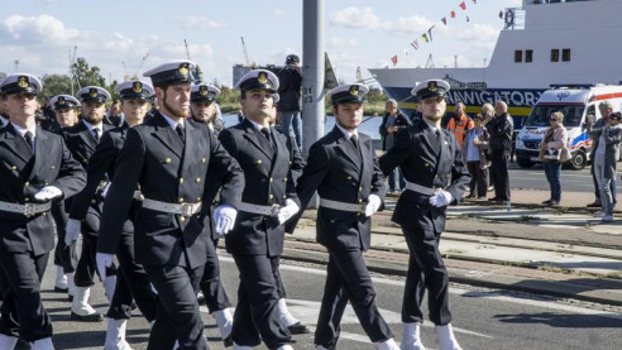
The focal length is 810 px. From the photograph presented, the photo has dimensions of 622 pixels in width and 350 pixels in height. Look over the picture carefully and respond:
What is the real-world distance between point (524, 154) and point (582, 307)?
61.4 feet

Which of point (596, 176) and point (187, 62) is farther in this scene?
point (596, 176)

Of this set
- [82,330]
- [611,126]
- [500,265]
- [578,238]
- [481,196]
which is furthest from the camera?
[481,196]

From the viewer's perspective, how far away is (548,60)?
116 feet

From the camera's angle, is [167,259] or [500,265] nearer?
[167,259]

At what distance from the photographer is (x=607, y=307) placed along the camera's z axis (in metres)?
7.65

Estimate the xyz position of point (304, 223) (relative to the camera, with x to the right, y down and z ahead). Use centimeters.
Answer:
(-11, 77, 1303)

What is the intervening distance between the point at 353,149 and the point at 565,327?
8.58ft

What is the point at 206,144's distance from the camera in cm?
496

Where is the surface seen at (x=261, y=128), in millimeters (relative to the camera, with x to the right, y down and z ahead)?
(-362, -339, 5846)

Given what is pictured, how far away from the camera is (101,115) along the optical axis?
779 cm

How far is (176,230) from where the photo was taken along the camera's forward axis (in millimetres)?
4713

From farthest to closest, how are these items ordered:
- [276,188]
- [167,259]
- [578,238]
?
[578,238]
[276,188]
[167,259]

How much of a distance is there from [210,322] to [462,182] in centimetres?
257

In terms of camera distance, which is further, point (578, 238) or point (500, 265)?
point (578, 238)

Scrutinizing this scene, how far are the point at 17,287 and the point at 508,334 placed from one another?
3.89 m

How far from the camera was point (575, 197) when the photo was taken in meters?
16.4

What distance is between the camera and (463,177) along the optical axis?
21.0ft

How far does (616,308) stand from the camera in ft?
25.0

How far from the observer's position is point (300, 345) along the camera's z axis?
253 inches

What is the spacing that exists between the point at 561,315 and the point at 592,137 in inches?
297

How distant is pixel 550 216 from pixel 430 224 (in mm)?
8079

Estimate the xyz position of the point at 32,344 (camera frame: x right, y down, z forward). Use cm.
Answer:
(-187, 114, 536)
